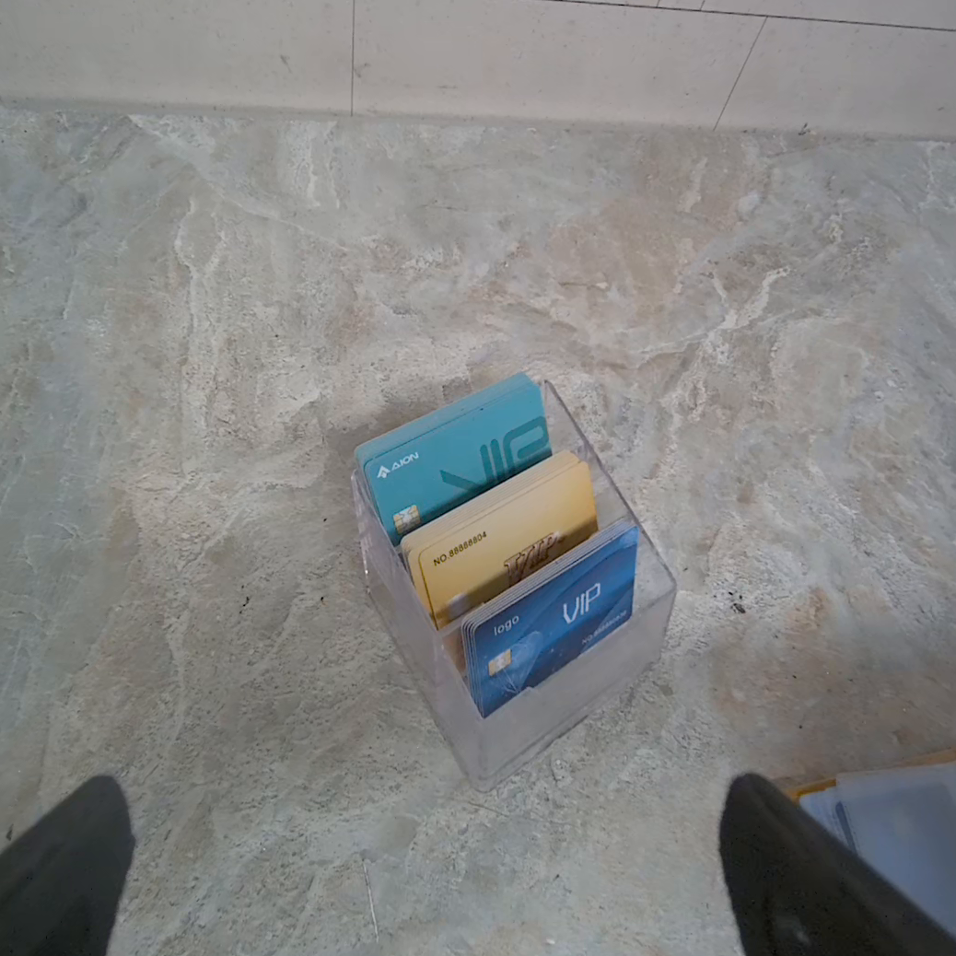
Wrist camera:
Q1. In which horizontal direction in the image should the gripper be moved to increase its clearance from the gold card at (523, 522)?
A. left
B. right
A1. A

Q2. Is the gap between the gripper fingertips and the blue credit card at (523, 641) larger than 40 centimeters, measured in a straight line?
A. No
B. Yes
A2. A

